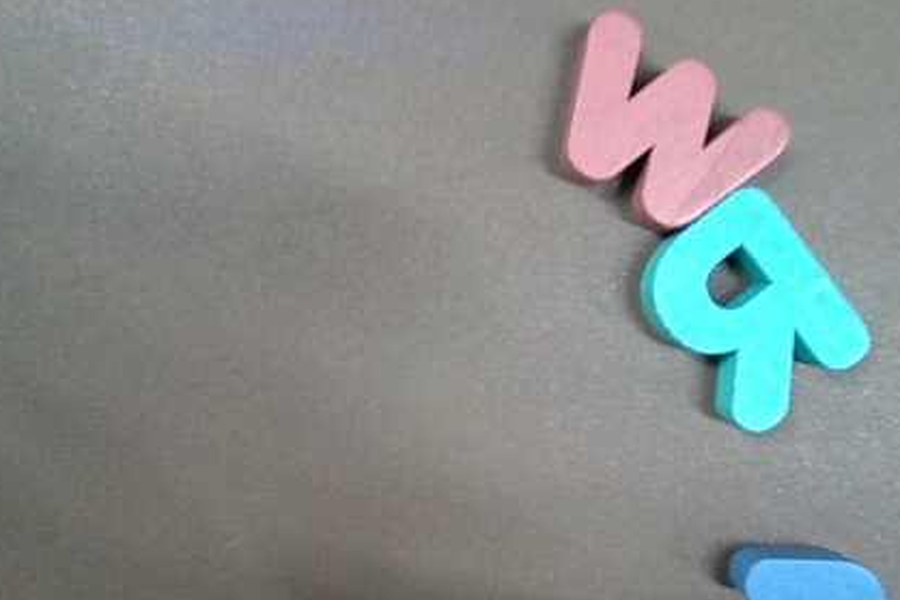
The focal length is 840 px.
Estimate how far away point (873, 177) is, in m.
0.138
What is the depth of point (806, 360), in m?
0.139
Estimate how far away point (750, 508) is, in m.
0.145
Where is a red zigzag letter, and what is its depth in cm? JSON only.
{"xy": [690, 170], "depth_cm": 13.0}
